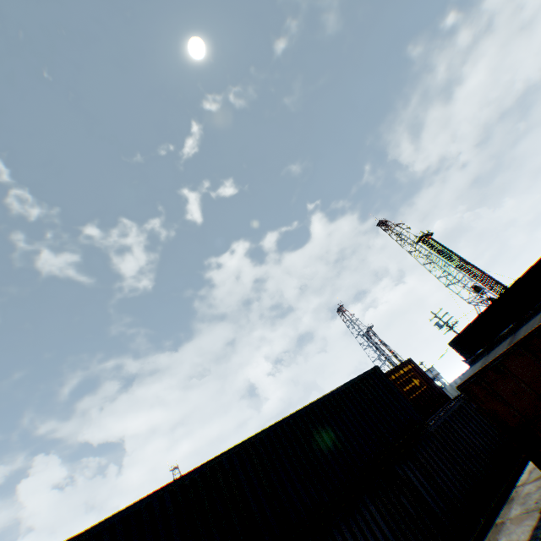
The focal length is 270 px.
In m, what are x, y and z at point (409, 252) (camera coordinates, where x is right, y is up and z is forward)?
(30.01, 3.92, 58.38)

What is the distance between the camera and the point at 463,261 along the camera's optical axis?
52594 millimetres

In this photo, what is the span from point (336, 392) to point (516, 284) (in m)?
18.3

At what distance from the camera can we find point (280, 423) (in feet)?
32.3

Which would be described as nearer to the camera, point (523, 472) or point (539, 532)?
point (539, 532)

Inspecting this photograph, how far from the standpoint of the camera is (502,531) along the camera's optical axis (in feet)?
27.5

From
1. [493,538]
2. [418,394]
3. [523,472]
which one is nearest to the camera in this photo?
[493,538]

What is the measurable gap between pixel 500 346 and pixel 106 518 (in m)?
12.6

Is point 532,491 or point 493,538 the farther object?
point 532,491

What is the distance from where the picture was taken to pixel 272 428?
9656 millimetres

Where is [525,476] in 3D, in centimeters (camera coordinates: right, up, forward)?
(974, -787, 1034)

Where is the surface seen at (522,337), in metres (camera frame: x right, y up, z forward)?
(7.27, -1.94, 7.79)

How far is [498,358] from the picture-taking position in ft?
27.3

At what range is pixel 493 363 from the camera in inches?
332

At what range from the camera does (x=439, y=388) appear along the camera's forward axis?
16.3 metres

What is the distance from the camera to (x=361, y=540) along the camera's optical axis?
26.1ft

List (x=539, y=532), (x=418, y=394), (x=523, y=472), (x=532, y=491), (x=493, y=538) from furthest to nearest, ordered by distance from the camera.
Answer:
(x=418, y=394) > (x=523, y=472) > (x=532, y=491) > (x=493, y=538) > (x=539, y=532)

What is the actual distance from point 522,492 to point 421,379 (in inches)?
283

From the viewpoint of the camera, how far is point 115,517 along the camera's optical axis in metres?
6.99

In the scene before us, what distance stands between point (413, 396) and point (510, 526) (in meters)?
7.23

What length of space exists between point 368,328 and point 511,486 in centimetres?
7149

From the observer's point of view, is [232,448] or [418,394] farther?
[418,394]

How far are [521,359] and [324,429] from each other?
667 centimetres
